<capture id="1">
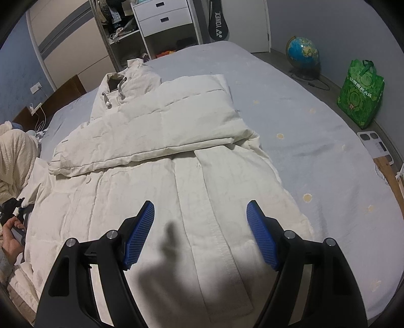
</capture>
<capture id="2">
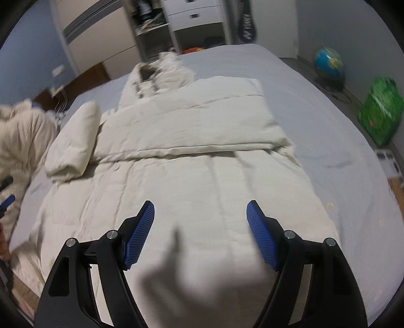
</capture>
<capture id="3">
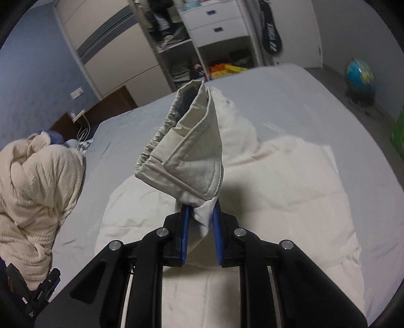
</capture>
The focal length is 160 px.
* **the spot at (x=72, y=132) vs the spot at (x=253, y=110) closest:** The spot at (x=253, y=110)
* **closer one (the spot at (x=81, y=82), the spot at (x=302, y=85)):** The spot at (x=302, y=85)
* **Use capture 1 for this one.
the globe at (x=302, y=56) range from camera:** 0.81 m
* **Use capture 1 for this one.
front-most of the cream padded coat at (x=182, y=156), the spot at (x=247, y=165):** The spot at (x=247, y=165)
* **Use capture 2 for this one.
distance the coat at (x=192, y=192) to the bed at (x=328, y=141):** 0.25 m
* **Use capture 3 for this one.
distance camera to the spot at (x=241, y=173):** 0.28 m
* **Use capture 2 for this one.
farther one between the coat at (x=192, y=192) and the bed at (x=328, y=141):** The bed
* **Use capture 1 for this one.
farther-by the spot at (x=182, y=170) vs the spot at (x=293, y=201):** 0.07 m
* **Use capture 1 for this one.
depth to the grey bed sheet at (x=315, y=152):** 0.19 m
